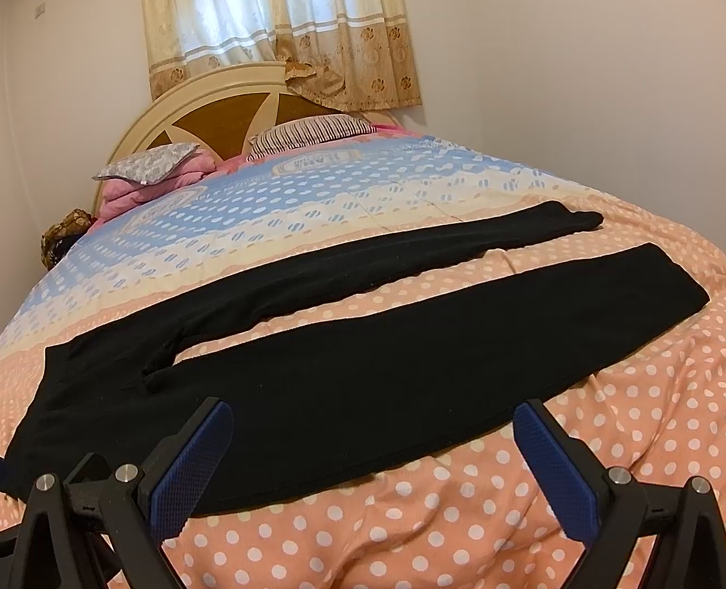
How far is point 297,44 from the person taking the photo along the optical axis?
56.28 inches

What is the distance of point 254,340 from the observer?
12.44 inches

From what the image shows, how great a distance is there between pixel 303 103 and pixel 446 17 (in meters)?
1.051

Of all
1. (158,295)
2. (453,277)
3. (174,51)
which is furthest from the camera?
(174,51)

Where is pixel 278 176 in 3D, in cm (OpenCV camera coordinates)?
(-25.6, -35.7, 95.6)

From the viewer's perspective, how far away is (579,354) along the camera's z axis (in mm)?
232

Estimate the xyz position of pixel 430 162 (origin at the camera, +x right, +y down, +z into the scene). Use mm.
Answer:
(171, -342, 816)

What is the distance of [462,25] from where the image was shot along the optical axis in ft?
5.012

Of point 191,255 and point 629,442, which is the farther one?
point 191,255

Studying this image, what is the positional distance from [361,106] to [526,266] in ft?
5.434

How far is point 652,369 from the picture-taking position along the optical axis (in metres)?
0.200

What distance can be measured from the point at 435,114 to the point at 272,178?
1323 millimetres

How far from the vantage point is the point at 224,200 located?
85.2cm

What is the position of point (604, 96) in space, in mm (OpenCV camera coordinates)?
(946, -796, 910)

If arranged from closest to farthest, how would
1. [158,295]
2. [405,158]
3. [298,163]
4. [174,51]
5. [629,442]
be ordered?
[629,442]
[158,295]
[405,158]
[298,163]
[174,51]

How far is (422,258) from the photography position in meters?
0.373

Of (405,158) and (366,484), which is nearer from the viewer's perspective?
(366,484)

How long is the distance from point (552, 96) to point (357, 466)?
5.526 feet

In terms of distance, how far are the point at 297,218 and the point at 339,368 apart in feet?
1.310

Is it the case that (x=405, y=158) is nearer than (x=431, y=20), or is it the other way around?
(x=405, y=158)

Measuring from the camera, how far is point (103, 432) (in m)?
0.236

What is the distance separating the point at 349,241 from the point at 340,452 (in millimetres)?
323

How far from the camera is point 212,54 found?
1340 mm
